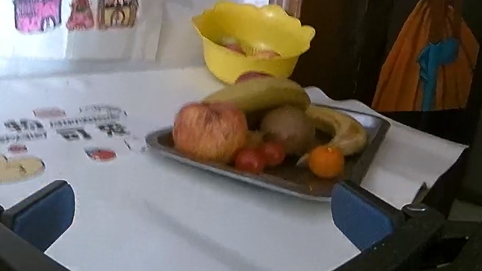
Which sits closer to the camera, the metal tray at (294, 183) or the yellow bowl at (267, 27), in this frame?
the metal tray
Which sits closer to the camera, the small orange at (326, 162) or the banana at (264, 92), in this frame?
the small orange
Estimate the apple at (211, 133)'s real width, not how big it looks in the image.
6.8 centimetres
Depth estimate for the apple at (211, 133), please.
34.1 centimetres
